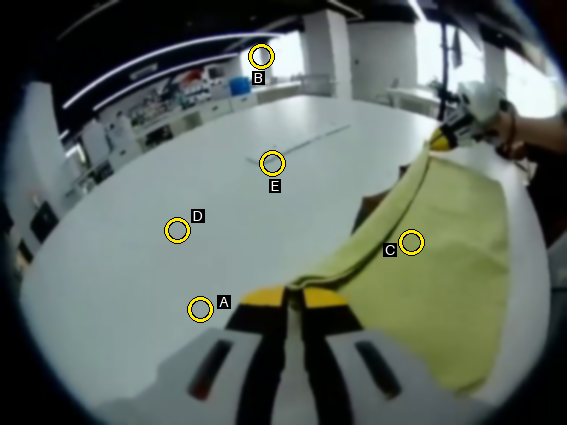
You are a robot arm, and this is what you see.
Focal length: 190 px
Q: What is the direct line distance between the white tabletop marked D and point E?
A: 191 millimeters
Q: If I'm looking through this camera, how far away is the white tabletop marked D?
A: 215 millimeters
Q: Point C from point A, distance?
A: 208 millimeters
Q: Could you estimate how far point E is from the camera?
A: 321 millimeters
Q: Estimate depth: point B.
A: 4708 millimeters
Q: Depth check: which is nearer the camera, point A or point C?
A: point A
